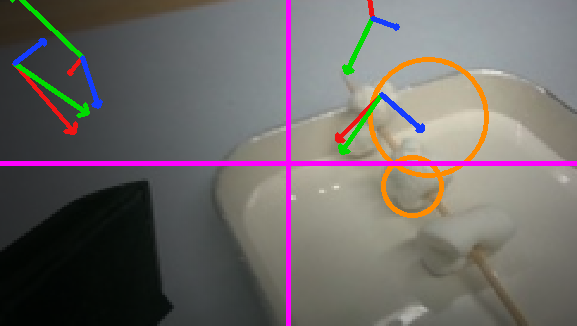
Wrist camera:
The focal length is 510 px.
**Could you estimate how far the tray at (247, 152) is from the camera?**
It's roughly 19.3 centimeters from the lens.

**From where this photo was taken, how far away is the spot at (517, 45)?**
The depth is 27.1 centimeters.

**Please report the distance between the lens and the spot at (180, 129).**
About 23.1 centimeters from the camera.

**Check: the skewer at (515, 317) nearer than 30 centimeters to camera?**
Yes

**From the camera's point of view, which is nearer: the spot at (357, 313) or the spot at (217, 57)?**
the spot at (357, 313)

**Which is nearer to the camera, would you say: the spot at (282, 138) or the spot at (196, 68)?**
Pretty sure it's the spot at (282, 138).

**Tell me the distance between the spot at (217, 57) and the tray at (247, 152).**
approx 9.6 centimeters

